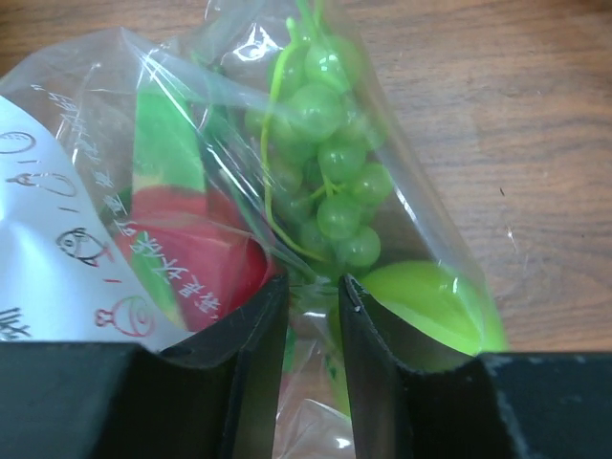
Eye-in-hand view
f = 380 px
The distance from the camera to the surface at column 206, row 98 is 167 millimeters.
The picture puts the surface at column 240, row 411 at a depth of 62 millimeters.
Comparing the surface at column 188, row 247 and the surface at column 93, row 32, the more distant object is the surface at column 93, row 32.
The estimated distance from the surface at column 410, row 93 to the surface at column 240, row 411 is 164 millimeters.
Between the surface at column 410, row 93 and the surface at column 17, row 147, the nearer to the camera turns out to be the surface at column 17, row 147.
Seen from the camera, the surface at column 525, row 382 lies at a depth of 32 millimeters.
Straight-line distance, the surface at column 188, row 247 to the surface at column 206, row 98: 76 millimeters.
